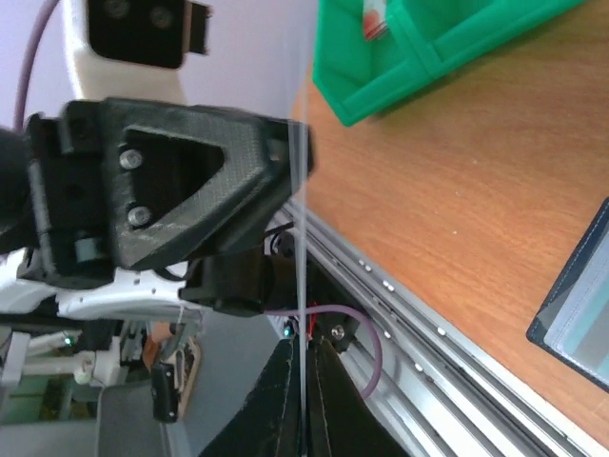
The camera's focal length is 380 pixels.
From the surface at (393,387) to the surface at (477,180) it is 19.3 centimetres.
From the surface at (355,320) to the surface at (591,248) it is 21.6 centimetres.
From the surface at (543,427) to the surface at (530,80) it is 24.6 centimetres.
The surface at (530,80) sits 28.4 centimetres from the camera.
